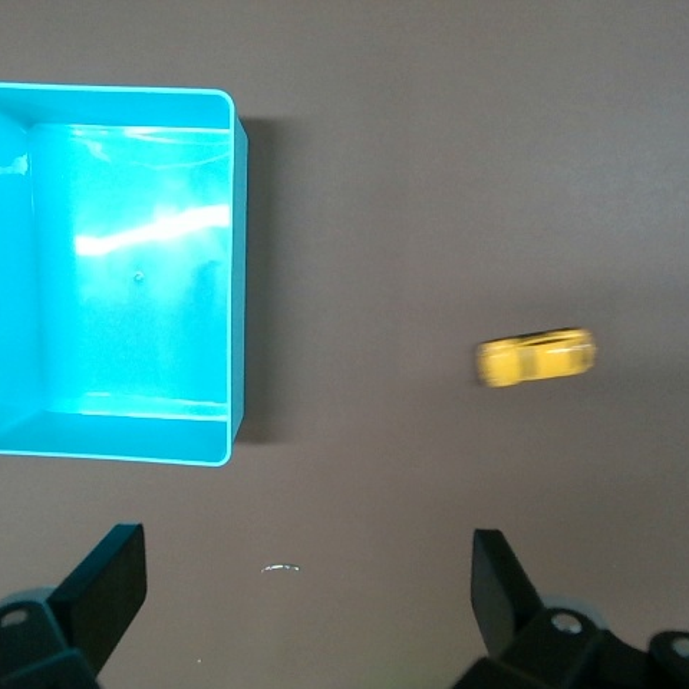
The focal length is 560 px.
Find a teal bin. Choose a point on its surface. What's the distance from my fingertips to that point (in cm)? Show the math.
Where the fingertips would meet: pixel (309, 560), depth ≈ 16.4 cm
Teal bin: pixel (98, 274), depth ≈ 57.8 cm
Ahead = object depth − fingertip depth = 57.8 − 16.4 = 41.4 cm
Right of the fingertips ≈ -24.7 cm
Down from the fingertips ≈ -14.1 cm
Distance = √(ahead² + right² + down²) = √(41.4² + (-24.7)² + (-14.1)²) = 50.2 cm
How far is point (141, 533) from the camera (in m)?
0.156
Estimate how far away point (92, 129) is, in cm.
55.2
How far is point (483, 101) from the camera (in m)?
0.537
